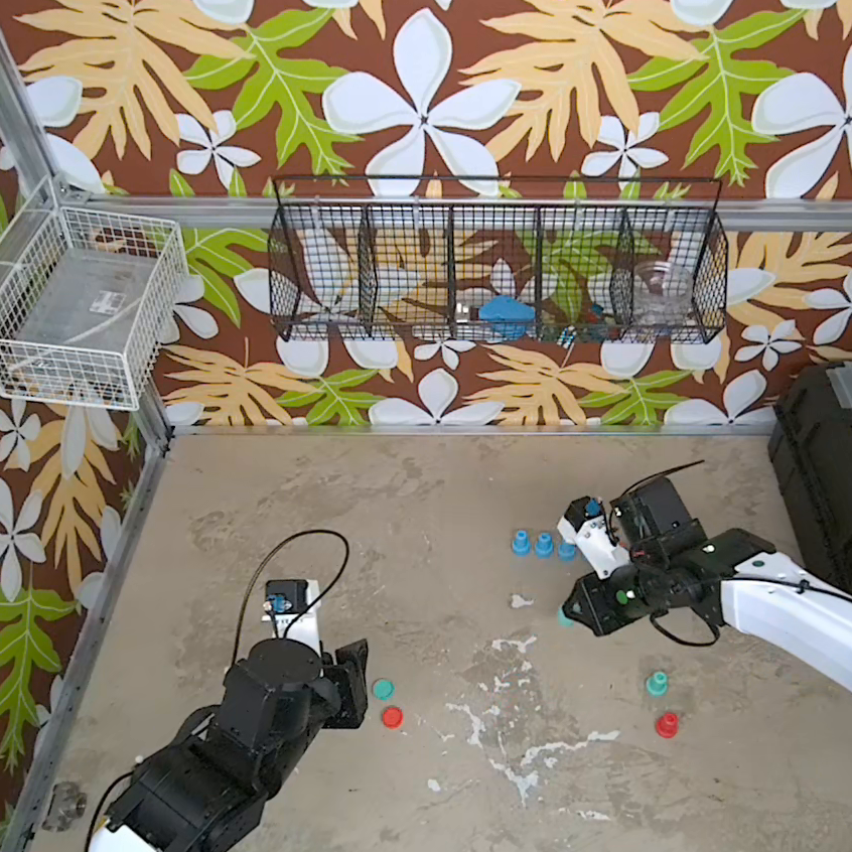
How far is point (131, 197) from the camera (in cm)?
94.4
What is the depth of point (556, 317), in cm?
108.4
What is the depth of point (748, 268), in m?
1.032
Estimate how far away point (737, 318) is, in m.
1.107
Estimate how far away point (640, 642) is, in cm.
98.7
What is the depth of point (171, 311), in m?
1.089
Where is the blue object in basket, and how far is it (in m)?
(508, 314), 0.965 m
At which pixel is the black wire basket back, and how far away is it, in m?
(501, 261), 1.034 m
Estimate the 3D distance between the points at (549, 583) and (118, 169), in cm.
77.9
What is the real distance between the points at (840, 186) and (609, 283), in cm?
30.8
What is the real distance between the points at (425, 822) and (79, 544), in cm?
61.6
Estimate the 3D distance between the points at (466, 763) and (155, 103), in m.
0.862
